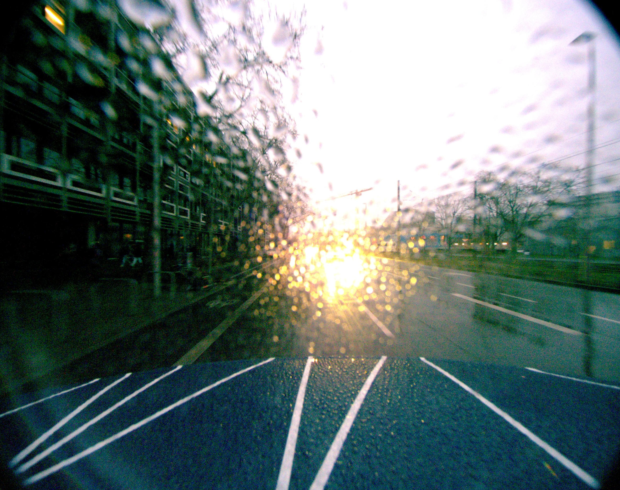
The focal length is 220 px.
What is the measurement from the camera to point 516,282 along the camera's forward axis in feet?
29.8

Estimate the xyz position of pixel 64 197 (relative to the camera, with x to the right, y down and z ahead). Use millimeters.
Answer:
(-13091, -2645, 11548)

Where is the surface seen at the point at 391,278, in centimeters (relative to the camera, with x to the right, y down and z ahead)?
(399, 155, 1080)

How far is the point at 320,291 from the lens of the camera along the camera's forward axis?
8.45 metres

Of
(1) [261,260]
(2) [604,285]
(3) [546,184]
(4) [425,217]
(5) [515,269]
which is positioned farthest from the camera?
(4) [425,217]

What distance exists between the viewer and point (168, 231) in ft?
76.3

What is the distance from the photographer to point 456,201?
57824 mm

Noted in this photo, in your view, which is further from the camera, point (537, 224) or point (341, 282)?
point (537, 224)

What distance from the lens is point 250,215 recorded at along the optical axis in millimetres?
41206

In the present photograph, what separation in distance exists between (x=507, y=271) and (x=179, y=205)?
2868cm

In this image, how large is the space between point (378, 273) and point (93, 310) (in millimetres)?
12238

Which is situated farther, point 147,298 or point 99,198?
point 99,198

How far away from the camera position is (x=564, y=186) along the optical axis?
148 ft

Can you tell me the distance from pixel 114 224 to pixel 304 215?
37005 millimetres

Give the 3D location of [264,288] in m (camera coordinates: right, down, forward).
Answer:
(-1.97, 1.73, 9.19)

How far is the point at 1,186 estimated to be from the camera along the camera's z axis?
30.0ft

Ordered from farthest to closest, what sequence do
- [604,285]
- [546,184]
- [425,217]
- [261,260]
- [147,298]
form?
[425,217]
[546,184]
[261,260]
[604,285]
[147,298]

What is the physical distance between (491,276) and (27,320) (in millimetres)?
16401

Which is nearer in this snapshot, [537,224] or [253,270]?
[253,270]

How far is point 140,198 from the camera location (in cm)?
2006

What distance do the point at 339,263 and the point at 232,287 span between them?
585 inches

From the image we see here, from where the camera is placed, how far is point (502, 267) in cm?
1445

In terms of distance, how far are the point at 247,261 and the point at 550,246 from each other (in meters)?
51.3
